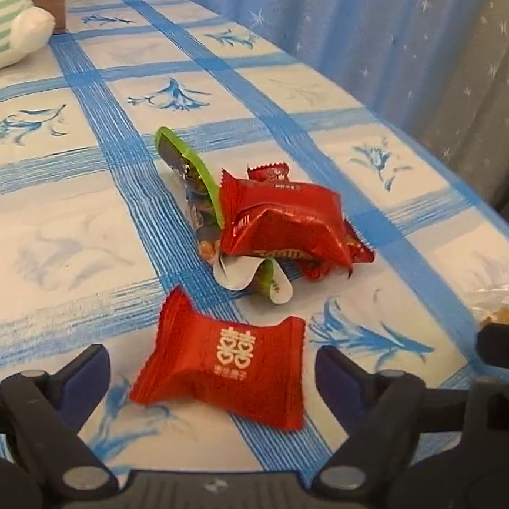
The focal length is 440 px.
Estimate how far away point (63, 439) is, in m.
0.069
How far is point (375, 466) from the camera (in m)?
0.062
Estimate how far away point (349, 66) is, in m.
0.795
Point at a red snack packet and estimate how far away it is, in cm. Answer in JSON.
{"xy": [238, 368], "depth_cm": 15.6}
